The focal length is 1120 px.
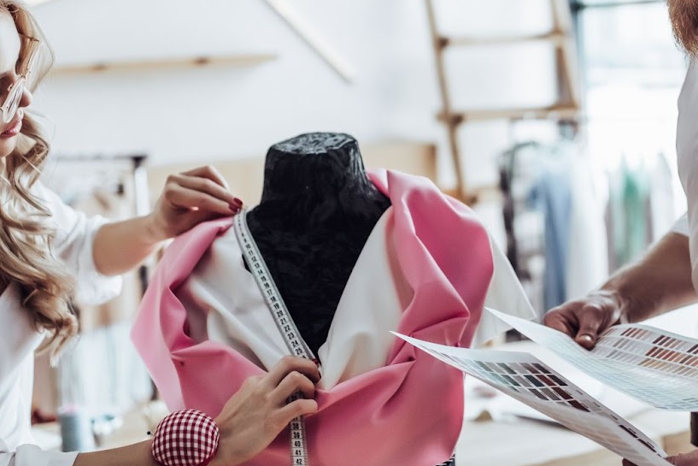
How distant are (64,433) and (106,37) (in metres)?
2.64

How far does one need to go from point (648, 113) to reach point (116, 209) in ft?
8.83

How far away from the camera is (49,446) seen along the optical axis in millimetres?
2316

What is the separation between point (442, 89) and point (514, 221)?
2.79ft

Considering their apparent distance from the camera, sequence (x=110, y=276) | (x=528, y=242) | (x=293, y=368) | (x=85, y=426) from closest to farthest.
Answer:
1. (x=293, y=368)
2. (x=110, y=276)
3. (x=85, y=426)
4. (x=528, y=242)

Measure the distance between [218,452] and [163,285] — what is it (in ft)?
0.87

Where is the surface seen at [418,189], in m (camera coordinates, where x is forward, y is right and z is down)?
(1.48, 0.09, -0.06)

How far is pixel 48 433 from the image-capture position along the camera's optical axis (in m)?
2.44

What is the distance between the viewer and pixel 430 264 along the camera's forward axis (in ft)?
4.54

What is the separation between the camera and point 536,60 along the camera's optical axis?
5.42 meters

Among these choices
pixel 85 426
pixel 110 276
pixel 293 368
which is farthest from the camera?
pixel 85 426

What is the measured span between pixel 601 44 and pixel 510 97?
506 millimetres

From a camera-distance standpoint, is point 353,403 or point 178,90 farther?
point 178,90

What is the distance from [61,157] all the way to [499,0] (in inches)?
126

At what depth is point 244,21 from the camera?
189 inches

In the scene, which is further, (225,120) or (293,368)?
(225,120)

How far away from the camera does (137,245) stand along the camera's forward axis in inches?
69.9

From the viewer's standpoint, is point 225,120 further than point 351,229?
Yes

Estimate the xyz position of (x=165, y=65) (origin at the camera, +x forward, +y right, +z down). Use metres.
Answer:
(4.59, -0.74, -0.68)

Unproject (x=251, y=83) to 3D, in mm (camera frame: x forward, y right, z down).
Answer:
(4859, -420, -647)

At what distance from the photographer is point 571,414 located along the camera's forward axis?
1095mm

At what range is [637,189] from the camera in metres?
4.24

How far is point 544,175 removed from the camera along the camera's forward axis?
428 cm
